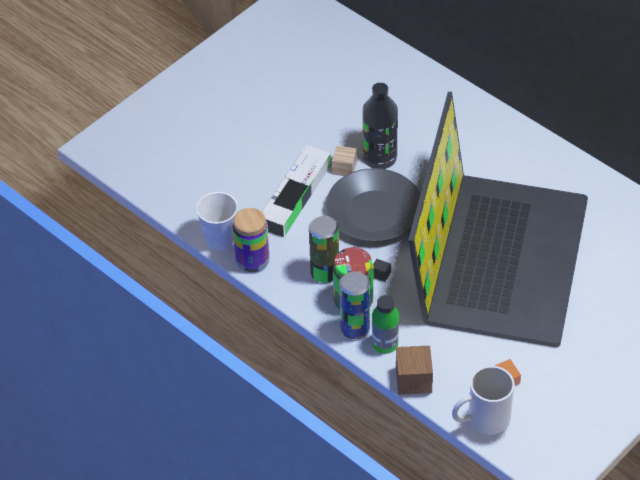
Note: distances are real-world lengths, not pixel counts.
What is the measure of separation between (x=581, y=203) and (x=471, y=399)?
54.7cm

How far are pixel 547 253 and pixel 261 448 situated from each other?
0.846 metres

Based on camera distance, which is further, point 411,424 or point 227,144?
point 411,424

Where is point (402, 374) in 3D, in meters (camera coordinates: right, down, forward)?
(0.140, 0.229, 3.099)

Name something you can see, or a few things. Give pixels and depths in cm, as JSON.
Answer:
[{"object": "block", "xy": [381, 269], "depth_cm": 328.6}, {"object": "cup", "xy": [217, 219], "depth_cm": 337.4}]

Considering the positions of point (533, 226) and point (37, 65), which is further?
point (37, 65)

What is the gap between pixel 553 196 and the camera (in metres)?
3.412

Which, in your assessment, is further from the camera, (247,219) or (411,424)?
(411,424)

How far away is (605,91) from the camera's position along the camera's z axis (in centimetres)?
334.6

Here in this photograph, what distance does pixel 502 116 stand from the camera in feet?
11.692

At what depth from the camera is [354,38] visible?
371.3 centimetres

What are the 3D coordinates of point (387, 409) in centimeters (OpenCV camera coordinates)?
(14.8, 37.2, 400.4)

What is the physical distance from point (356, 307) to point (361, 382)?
3.041ft

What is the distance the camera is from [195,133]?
139.86 inches

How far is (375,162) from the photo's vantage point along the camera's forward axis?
136.52 inches

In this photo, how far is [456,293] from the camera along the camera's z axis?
128.65 inches

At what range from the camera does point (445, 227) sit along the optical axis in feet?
10.894

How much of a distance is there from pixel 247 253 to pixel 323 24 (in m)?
0.672
